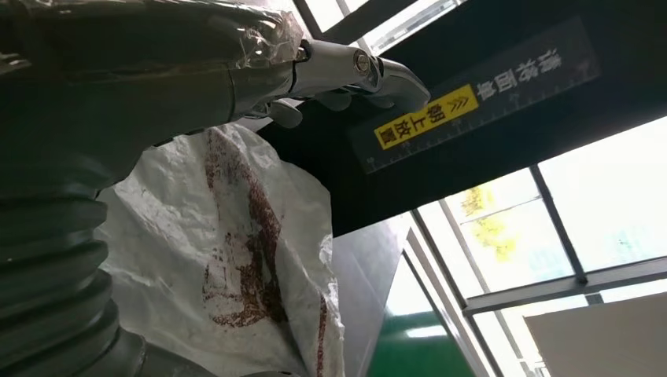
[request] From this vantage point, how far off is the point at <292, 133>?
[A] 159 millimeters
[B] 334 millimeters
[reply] B
